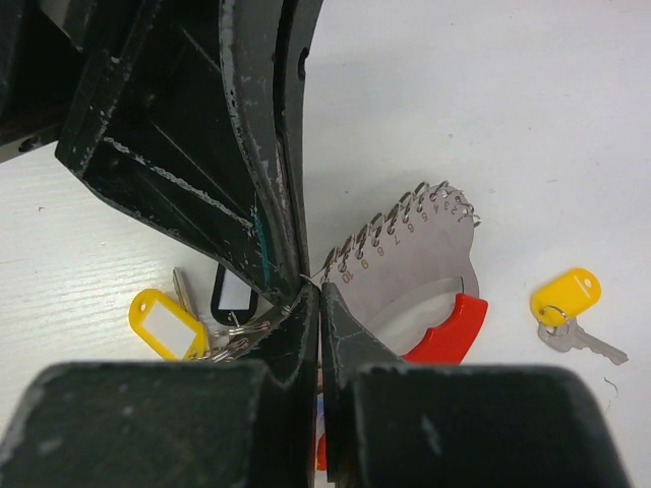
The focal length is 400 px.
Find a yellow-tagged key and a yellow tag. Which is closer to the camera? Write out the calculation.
Yellow-tagged key: at (573, 292), depth ~ 22.3 cm
Yellow tag: at (177, 336), depth ~ 18.6 cm
Depths: 18.6 < 22.3
Closer to the camera: yellow tag
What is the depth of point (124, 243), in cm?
20.0
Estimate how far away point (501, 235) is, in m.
0.23
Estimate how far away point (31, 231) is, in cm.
19.5
